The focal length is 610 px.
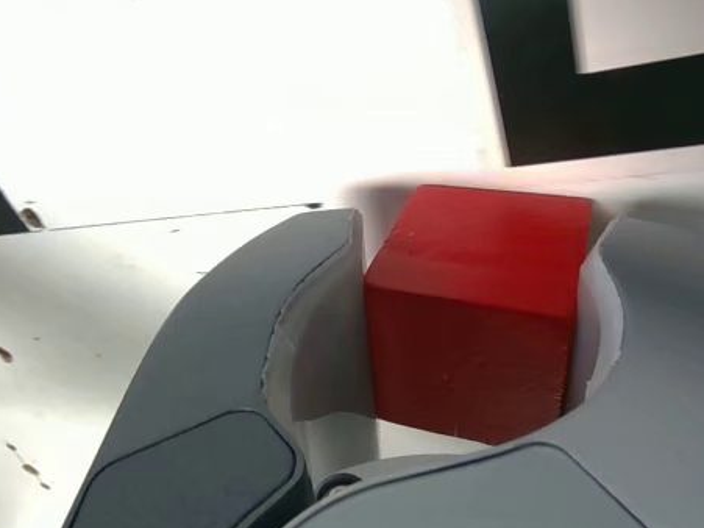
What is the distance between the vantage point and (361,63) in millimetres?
135

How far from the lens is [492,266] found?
0.117 metres

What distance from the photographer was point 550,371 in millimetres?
110

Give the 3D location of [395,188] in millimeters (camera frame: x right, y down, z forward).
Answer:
(11, -19, 151)

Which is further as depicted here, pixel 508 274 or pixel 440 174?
pixel 440 174

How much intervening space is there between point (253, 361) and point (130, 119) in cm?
11.1

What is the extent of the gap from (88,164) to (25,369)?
14.6 cm

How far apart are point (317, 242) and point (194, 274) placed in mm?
101

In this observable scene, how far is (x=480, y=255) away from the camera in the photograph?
120 mm

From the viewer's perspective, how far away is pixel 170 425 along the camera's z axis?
3.00 inches

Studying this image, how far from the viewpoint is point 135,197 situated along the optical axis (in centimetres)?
18.7

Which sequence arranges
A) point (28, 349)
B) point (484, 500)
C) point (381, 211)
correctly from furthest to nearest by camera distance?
1. point (28, 349)
2. point (381, 211)
3. point (484, 500)

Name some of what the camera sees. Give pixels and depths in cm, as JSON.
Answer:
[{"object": "red cube", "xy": [478, 311], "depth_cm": 11.0}]

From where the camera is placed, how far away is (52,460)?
13.45 inches

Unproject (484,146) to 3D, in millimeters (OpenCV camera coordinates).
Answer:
(30, -26, 136)

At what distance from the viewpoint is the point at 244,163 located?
16.3 cm

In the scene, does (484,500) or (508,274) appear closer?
(484,500)

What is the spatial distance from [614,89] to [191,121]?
10.3 cm
